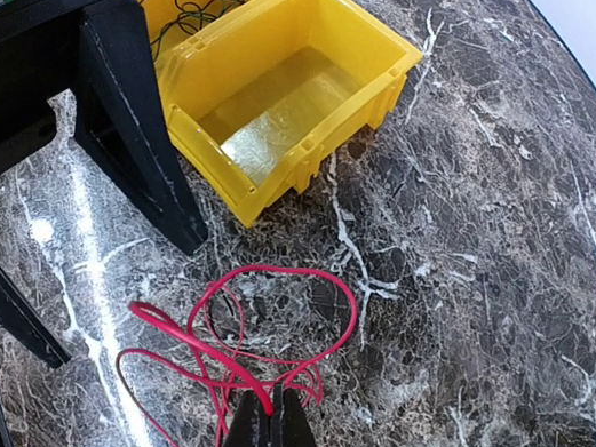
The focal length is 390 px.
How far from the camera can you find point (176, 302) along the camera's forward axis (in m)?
0.284

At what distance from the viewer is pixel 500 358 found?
11.08 inches

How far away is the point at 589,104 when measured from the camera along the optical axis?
362mm

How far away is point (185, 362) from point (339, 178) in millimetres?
188

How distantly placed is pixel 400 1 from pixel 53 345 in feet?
1.484

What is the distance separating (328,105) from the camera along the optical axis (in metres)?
0.336

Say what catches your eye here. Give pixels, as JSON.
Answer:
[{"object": "black cable", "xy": [188, 7]}]

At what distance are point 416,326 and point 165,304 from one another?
0.193 m

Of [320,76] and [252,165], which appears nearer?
[252,165]

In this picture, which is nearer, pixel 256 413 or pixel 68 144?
pixel 256 413

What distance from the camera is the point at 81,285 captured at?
0.283 metres

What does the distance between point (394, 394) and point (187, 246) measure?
22.6 cm

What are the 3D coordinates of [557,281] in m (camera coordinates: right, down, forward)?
(0.236, 0.054, 0.301)

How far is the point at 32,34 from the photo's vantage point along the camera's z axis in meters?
0.080

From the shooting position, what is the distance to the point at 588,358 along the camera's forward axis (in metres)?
0.281

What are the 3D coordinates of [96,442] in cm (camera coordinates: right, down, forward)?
(-15.4, 17.5, 24.7)

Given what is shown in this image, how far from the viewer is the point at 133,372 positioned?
267 mm
